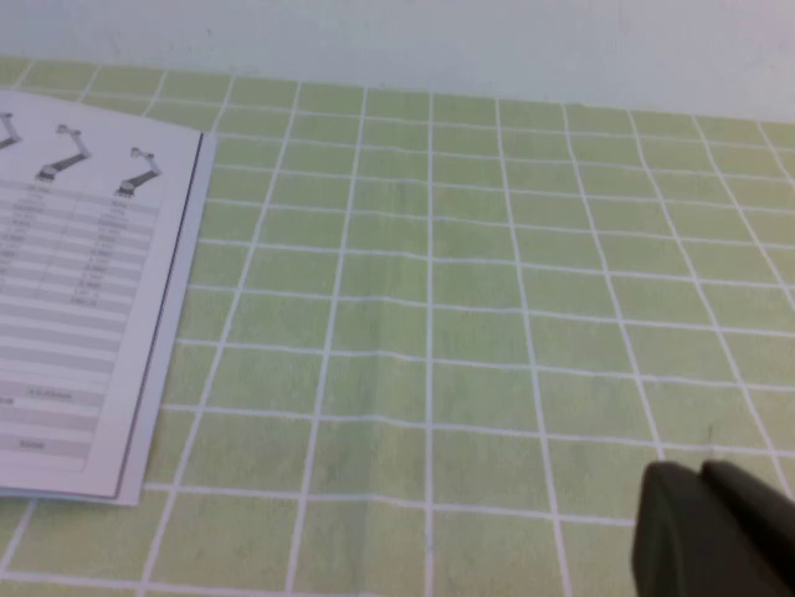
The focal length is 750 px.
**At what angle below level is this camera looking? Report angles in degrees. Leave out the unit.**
40

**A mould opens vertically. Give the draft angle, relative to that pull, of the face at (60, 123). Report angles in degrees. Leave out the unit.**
82

